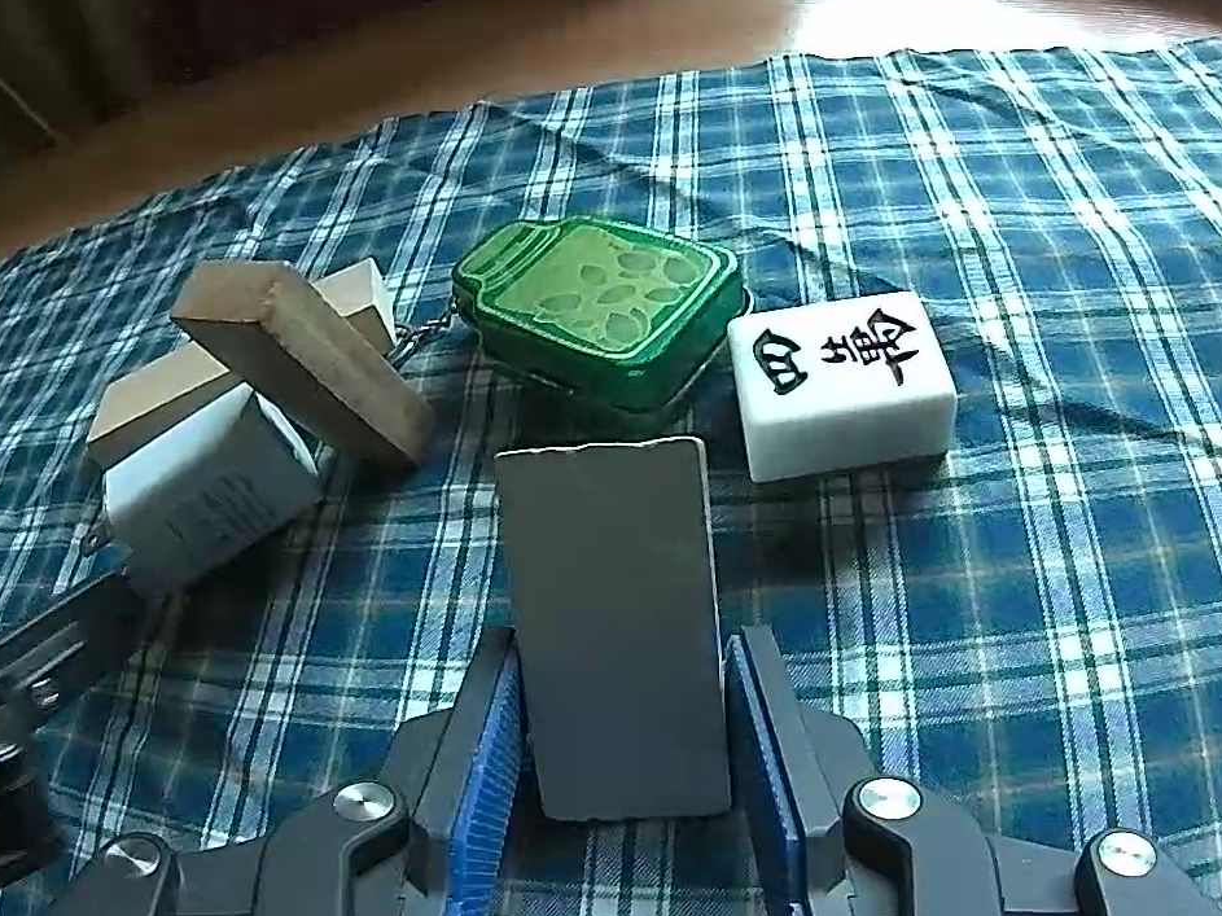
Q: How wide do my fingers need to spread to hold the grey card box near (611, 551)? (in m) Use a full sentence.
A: Measured across, the grey card box near (611, 551) comes to 0.029 m.
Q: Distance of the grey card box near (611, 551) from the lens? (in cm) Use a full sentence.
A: In camera coordinates, the grey card box near (611, 551) has a depth of 11.0 cm.
